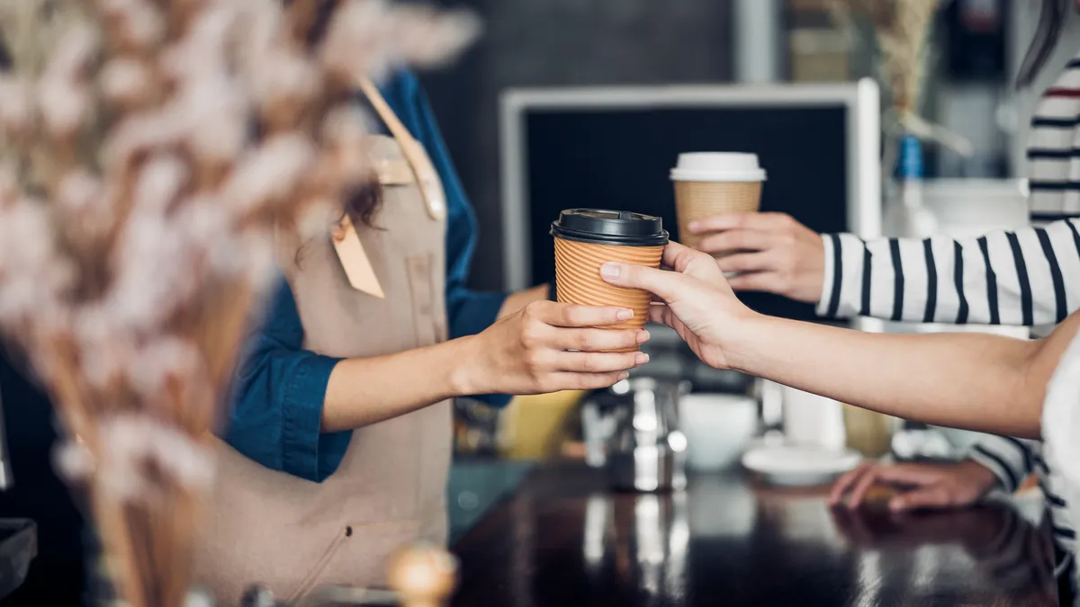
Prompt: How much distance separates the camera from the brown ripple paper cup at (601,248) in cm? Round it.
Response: 115

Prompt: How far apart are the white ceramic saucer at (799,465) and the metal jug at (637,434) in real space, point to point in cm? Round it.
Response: 18

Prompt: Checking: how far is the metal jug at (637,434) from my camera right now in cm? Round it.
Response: 169

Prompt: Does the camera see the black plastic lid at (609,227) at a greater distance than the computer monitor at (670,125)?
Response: No.

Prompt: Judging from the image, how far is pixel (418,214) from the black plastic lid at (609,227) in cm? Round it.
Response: 40

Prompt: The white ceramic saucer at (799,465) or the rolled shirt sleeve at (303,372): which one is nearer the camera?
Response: rolled shirt sleeve

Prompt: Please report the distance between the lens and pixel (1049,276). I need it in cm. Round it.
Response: 145

